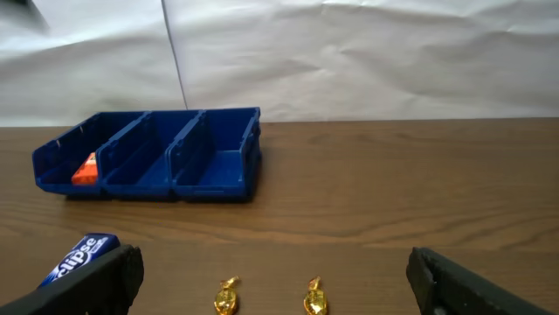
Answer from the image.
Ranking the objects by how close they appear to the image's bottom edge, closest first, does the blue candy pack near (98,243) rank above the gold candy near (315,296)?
No.
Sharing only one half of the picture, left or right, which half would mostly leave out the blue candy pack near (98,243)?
Right.
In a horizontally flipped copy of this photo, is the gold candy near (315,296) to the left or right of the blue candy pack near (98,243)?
Left.
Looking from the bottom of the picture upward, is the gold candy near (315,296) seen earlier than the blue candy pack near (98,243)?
Yes.
